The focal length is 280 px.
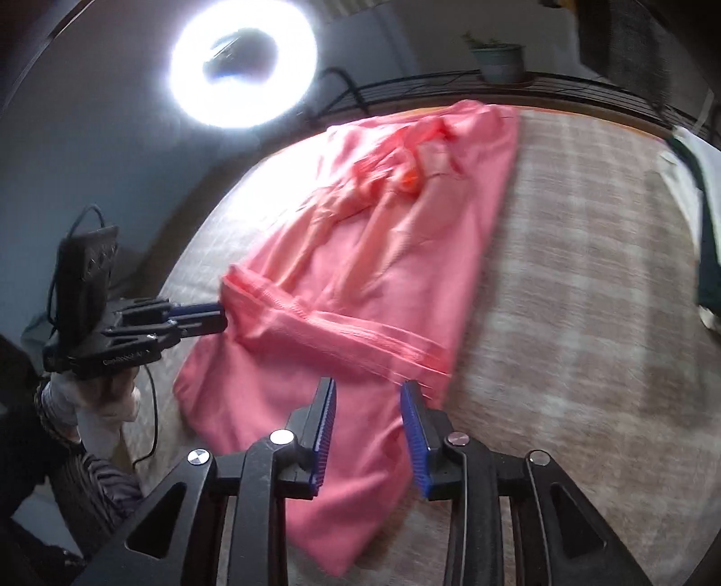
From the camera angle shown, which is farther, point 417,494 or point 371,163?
point 371,163

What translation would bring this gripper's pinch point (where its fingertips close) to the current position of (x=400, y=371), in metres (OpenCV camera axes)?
(0.019, -0.006, 0.017)

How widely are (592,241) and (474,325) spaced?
11.0 cm

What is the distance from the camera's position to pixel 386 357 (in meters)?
0.149

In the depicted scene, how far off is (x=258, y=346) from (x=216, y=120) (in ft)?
1.641

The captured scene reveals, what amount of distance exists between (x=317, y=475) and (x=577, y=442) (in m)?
0.127

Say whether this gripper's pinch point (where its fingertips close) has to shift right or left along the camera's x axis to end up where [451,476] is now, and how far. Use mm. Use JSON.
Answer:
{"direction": "right", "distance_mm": 24}

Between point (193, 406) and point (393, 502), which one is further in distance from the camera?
point (193, 406)

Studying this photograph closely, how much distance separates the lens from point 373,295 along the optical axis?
0.184 metres

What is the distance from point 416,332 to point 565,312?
9.3 centimetres

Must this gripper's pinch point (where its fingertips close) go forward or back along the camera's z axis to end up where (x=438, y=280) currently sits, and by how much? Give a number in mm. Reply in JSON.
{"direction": "forward", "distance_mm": 38}

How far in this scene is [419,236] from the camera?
0.190m

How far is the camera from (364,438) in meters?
0.141

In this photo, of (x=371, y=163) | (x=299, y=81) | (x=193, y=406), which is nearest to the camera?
(x=193, y=406)

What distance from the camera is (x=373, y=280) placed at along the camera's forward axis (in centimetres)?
19.0

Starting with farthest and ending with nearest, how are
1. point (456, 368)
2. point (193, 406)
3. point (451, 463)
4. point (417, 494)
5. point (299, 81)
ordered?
point (299, 81)
point (193, 406)
point (456, 368)
point (417, 494)
point (451, 463)

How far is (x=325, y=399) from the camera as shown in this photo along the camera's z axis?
3.99 inches

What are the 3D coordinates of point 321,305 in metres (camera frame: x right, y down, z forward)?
(-0.030, -0.007, 0.199)

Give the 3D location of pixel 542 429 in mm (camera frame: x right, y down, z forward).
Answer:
(92, 59, 111)

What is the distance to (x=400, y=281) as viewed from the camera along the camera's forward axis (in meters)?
0.179

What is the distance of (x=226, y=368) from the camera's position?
0.217 metres

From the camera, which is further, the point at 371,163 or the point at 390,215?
the point at 371,163

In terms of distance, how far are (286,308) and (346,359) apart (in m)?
0.063

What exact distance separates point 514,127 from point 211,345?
384 millimetres

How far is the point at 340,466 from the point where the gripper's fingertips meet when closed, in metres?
0.049

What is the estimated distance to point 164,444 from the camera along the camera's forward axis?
0.774ft

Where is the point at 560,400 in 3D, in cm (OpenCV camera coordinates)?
(10.4, 4.5, 11.3)
